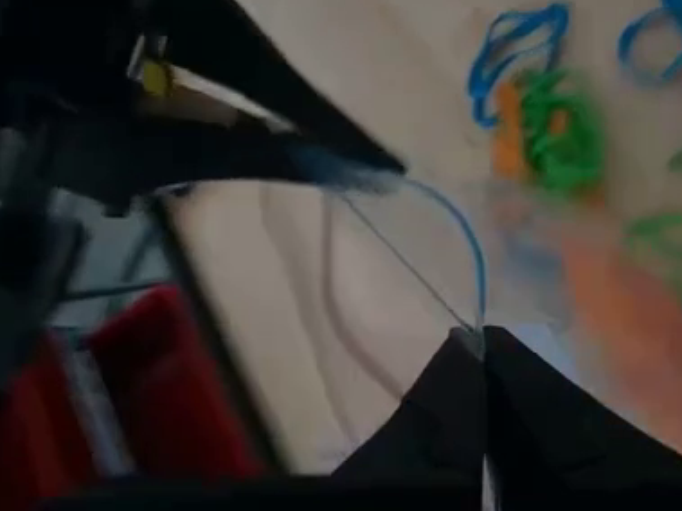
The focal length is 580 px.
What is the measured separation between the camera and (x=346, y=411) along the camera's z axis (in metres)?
0.465

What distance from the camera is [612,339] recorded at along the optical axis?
0.295m

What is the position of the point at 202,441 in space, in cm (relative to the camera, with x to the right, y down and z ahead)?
(-30.5, 42.1, 138.2)

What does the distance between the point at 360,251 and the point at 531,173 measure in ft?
0.538

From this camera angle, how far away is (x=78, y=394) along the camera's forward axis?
1.205 m

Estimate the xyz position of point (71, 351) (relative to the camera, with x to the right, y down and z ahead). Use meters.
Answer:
(-0.528, 0.191, 1.255)

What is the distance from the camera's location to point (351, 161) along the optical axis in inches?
6.60

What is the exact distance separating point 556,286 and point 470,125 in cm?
11.2

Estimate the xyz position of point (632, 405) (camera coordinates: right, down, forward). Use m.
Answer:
(0.155, 0.080, 0.290)

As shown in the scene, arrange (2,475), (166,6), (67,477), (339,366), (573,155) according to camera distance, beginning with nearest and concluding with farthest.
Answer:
1. (166,6)
2. (573,155)
3. (339,366)
4. (67,477)
5. (2,475)

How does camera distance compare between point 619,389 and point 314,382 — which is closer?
point 619,389

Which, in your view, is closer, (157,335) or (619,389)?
(619,389)

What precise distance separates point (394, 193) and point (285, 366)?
0.200 meters

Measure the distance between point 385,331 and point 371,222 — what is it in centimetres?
8.0

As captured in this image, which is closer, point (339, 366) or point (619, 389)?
point (619, 389)

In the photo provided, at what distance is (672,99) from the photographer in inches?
10.22

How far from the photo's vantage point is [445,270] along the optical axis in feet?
1.234

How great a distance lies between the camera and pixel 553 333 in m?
0.321

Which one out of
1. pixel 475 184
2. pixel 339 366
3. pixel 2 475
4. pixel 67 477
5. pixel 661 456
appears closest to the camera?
pixel 661 456

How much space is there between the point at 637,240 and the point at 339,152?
19.1cm

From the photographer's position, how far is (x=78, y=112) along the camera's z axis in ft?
0.477

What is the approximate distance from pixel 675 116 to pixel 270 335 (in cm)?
37.7

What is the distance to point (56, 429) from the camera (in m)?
1.126
